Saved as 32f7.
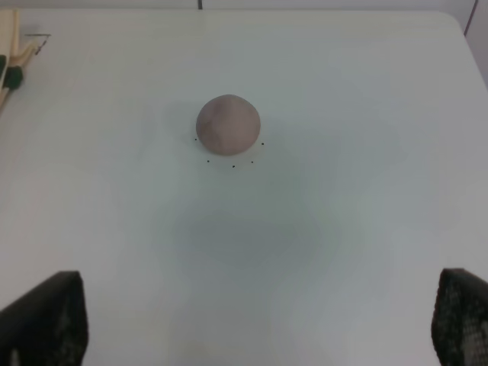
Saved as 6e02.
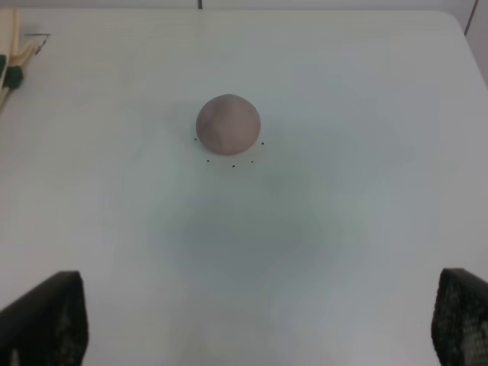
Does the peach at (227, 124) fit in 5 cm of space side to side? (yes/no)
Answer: no
